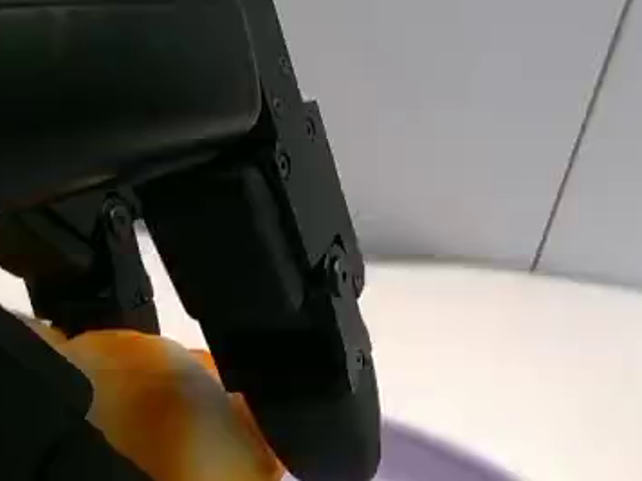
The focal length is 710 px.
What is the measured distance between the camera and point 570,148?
0.407 meters

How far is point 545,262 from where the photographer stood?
0.436 metres

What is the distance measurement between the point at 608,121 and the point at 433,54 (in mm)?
101

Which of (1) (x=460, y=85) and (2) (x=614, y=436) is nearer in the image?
(2) (x=614, y=436)

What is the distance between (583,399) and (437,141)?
0.543 feet

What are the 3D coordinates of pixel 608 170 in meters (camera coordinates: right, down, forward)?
(0.159, -0.038, 0.411)

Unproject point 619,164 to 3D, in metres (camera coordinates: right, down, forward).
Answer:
(0.164, -0.041, 0.409)

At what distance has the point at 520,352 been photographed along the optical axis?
348 millimetres

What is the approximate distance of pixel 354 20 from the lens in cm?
39.1

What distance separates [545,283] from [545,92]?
0.111 meters

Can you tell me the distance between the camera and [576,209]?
1.383 feet

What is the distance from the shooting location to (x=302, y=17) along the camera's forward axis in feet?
1.290

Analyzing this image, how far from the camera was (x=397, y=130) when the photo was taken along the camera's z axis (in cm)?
41.0

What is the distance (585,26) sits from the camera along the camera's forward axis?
1.254 ft

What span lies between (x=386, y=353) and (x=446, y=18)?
18.1 centimetres

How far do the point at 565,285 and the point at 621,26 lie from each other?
145 mm

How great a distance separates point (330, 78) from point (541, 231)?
0.498 ft

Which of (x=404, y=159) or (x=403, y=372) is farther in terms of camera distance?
(x=404, y=159)

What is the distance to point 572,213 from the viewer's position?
0.422 meters

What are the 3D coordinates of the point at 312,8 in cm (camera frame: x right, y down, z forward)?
(-0.5, -12.3, 39.1)
